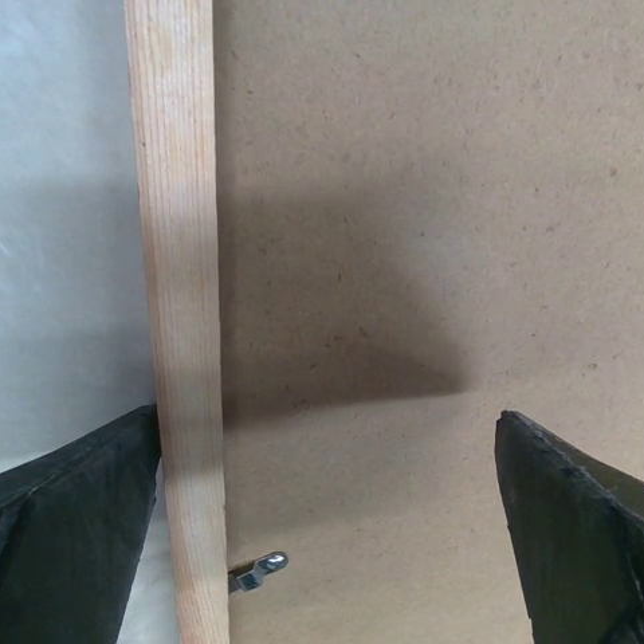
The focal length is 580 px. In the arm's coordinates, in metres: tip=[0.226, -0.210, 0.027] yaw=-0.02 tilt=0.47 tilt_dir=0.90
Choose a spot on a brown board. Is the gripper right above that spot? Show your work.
Brown board: at (535, 201)
Spot straight below the gripper: (324, 408)
Offset right in the image ≈ 0.055 m
Offset up in the image ≈ 0.052 m
Image right, in the arm's axes = (cos(yaw), sin(yaw)) = (cos(-0.02), sin(-0.02)) = (1.000, -0.020)
Image up, in the arm's axes = (-sin(yaw), cos(yaw)) = (0.020, 1.000)
Move = offset right × image right + offset up × image up = 0.055 × (1.000, -0.020) + 0.052 × (0.020, 1.000) = (0.056, 0.051) m
Goal = tip + move = (0.226, -0.210) + (0.056, 0.051) = (0.282, -0.159) m
Distance to move = √(0.056² + 0.051²) = 0.076 m
Lined up (within 0.02 m)? 0.076 ≥ 0.02, so no
